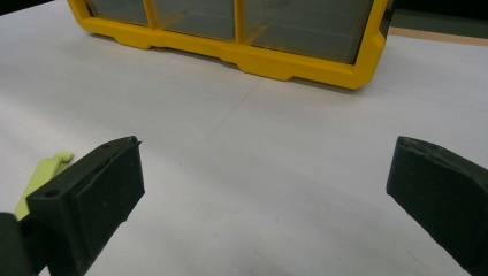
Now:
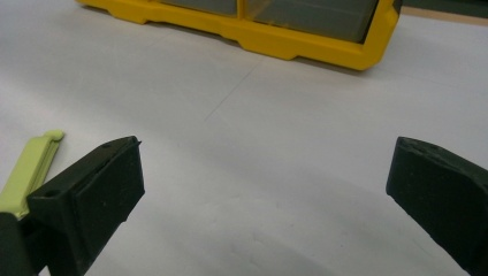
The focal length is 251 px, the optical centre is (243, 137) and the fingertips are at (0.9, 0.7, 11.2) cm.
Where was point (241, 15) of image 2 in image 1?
[239, 40]
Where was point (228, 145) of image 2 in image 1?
[228, 163]
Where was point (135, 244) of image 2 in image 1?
[140, 260]
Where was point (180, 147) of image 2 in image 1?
[182, 166]
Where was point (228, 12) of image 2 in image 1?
[227, 37]
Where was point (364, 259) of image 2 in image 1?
[361, 271]
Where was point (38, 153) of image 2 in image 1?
[49, 173]
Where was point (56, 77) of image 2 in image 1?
[65, 101]
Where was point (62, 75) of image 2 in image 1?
[70, 99]
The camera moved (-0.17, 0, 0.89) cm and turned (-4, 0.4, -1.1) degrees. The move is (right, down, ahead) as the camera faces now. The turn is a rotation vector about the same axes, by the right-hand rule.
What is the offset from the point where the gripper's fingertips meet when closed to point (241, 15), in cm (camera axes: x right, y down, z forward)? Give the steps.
Match in image 1: (239, 40)
Lens distortion: small
With the camera's turn undone = (239, 40) rotated by (4, -0.4, 1.1) degrees = (239, 19)
Disparity in y = 19 - 15 = 4 px, too small to triangulate
Depth by eye ≈ 24.6 cm
Right of the camera = (x - centre x) * depth / focal length = (241 - 243) * 24.6 / 251 = -0.2 cm
Down from the camera = (y - centre y) * depth / focal length = (15 - 137) * 24.6 / 251 = -12.0 cm
Offset = (right, down, depth) - fingertips = (-0.2, -12.0, 24.6) - (0.9, 0.7, 11.2) = (-1.1, -12.7, 13.4) cm
Would closing now pinch that exact spot? no
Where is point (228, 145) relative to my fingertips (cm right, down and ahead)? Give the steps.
Match in image 1: (228, 163)
Lens distortion: small
With the camera's turn undone = (228, 163) rotated by (4, -0.4, 1.1) degrees = (226, 145)
Disparity in x = 226 - 228 = -2 px, too small to triangulate
Depth by eye ≈ 17.6 cm
Right of the camera = (x - centre x) * depth / focal length = (228 - 243) * 17.6 / 251 = -1.1 cm
Down from the camera = (y - centre y) * depth / focal length = (145 - 137) * 17.6 / 251 = 0.6 cm
Offset = (right, down, depth) - fingertips = (-1.1, 0.6, 17.6) - (0.9, 0.7, 11.2) = (-2.0, -0.1, 6.4) cm
Would closing now pinch that exact spot? no
